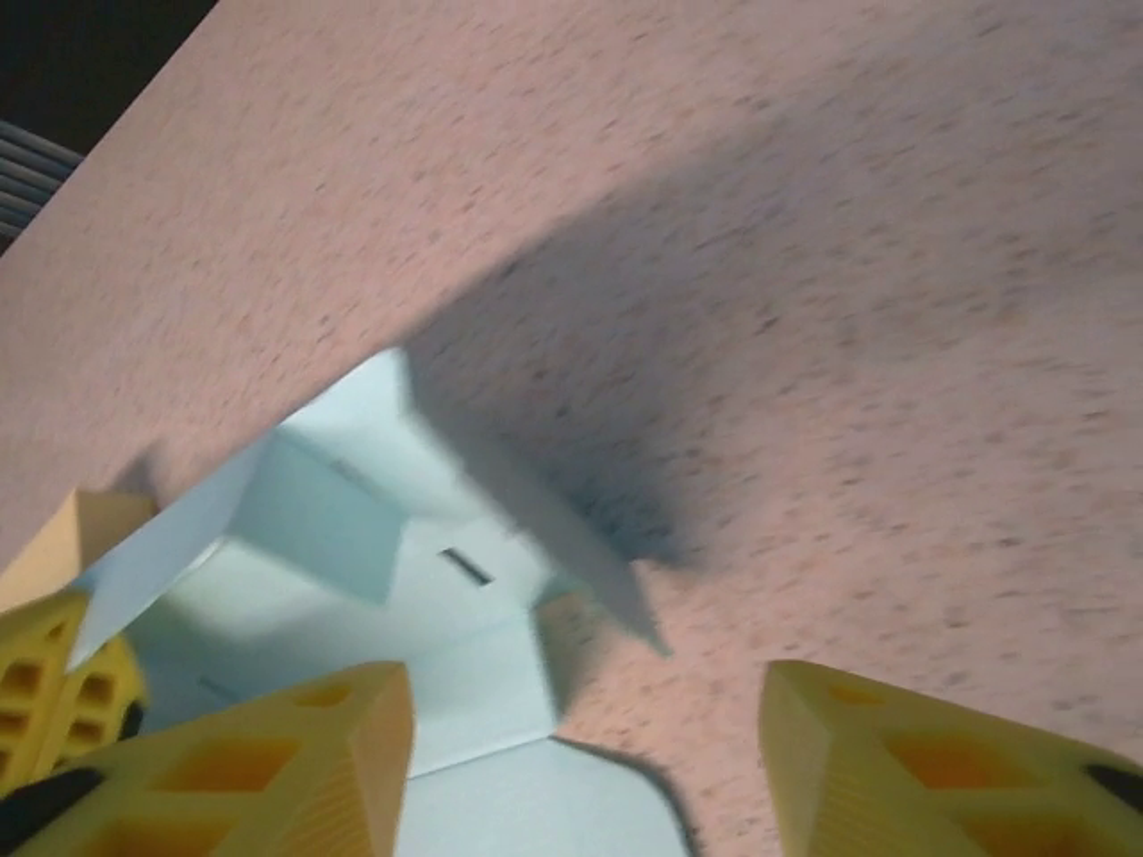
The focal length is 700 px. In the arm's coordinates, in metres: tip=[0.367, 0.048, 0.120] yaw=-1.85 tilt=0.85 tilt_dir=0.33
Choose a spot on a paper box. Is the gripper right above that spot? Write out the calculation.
Paper box: pixel (370, 531)
Going straight down, the gripper lands at: (814, 638)
Offset right in the image ≈ -0.103 m
Offset up in the image ≈ 0.029 m
Image right, in the arm's axes = (cos(yaw), sin(yaw)) = (cos(-1.85), sin(-1.85)) = (-0.276, -0.961)
Image up, in the arm's axes = (-sin(yaw), cos(yaw)) = (0.961, -0.276)
Move = offset right × image right + offset up × image up = -0.103 × (-0.276, -0.961) + 0.029 × (0.961, -0.276) = (0.056, 0.091) m
Target = tip + move = (0.367, 0.048) + (0.056, 0.091) = (0.423, 0.139) m
Length of the move = √(0.056² + 0.091²) = 0.107 m
Lined up (within 0.02 m)? 0.107 ≥ 0.02, so no
